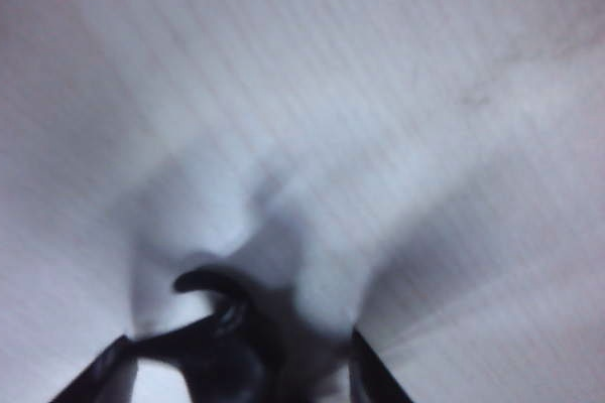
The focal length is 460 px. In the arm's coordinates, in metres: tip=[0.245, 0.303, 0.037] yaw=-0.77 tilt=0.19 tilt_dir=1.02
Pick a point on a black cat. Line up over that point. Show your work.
Black cat: at (224, 343)
Where the gripper would land: (246, 334)
Gap right in the image ≈ -0.004 m
Gap up in the image ≈ -0.001 m
Image right, in the arm's axes = (cos(yaw), sin(yaw)) = (cos(-0.77), sin(-0.77)) = (0.718, -0.696)
Image up, in the arm's axes = (-sin(yaw), cos(yaw)) = (0.696, 0.718)
Move = gap right · image right + gap up · image up = -0.004 · (0.718, -0.696) + (-0.001) · (0.696, 0.718) = (-0.004, 0.002) m
New position = tip + move = (0.245, 0.303) + (-0.004, 0.002) = (0.241, 0.305) m
Distance to move = √((-0.004)² + 0.002²) = 0.004 m
Lined up before the move (within 0.02 m)? 0.004 < 0.02, so yes
